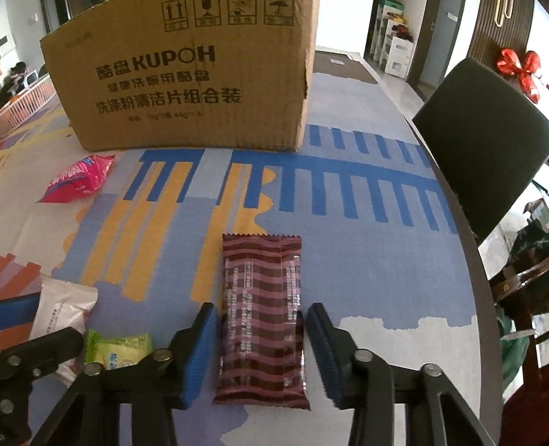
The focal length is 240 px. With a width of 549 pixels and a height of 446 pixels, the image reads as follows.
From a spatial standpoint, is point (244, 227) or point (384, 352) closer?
point (384, 352)

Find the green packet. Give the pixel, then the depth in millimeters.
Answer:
(120,351), 92 millimeters

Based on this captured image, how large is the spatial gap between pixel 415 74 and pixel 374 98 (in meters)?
3.353

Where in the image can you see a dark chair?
(485, 137)

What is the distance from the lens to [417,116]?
23.27 inches

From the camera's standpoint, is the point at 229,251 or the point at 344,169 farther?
the point at 344,169

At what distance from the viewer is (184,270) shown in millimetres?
135

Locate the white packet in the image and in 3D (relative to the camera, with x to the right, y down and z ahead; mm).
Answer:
[61,307], at (-120, 45, 92)

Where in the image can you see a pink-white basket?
[25,101]

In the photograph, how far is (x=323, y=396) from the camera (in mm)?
98

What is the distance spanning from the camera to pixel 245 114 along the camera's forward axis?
170 millimetres

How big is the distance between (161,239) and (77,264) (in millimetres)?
71

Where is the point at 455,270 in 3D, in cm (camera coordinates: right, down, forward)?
(13.5, 3.2, 14.2)

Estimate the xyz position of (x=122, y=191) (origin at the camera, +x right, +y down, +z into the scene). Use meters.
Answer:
(-0.123, -0.028, 0.172)

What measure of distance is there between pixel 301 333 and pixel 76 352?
0.411ft

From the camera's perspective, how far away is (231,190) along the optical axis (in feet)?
0.570

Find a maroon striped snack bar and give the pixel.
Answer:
(263, 319)

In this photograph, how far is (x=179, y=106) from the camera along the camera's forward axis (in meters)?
0.165

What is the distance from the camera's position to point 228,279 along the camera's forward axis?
0.126 m

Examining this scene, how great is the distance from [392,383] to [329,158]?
17.8 centimetres

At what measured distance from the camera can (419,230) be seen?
161 mm

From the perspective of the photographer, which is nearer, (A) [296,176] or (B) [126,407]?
(B) [126,407]
